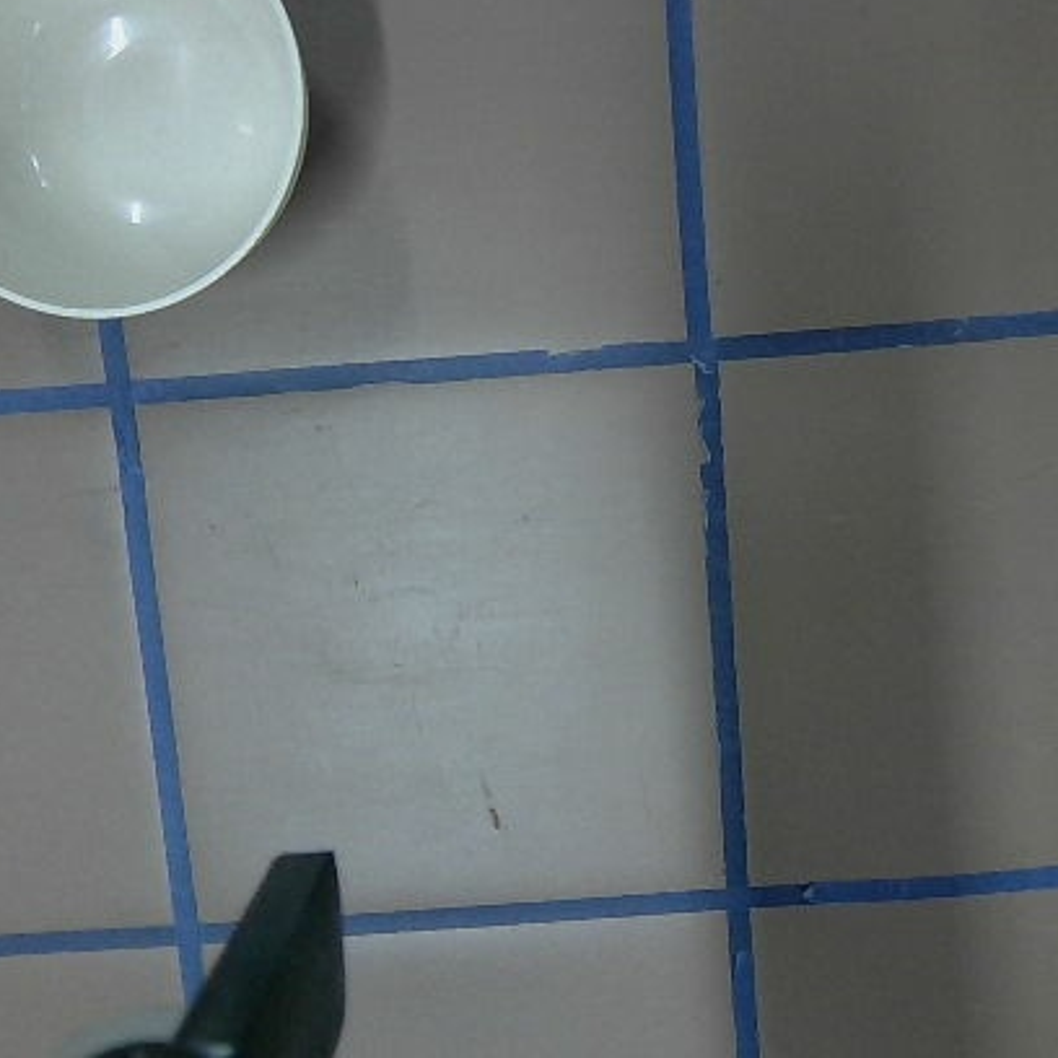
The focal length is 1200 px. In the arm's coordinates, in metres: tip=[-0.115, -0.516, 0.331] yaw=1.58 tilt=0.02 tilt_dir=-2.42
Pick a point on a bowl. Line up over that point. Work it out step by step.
Bowl: at (86, 73)
Where the gripper would land: (656, 500)
Gap right in the image ~ -0.222 m
Gap up in the image ~ 0.176 m
Image right, in the arm's axes = (cos(yaw), sin(yaw)) = (cos(1.58), sin(1.58)) = (-0.009, 1.000)
Image up, in the arm's axes = (-sin(yaw), cos(yaw)) = (-1.000, -0.009)
Move = gap right * image right + gap up * image up = -0.222 * (-0.009, 1.000) + 0.176 * (-1.000, -0.009) = (-0.174, -0.224) m
New position = tip + move = (-0.115, -0.516) + (-0.174, -0.224) = (-0.289, -0.740) m
Distance to move = sqrt((-0.174)**2 + (-0.224)**2) = 0.284 m
Lined up before the move (within 0.02 m)? 0.284 >= 0.02, so no
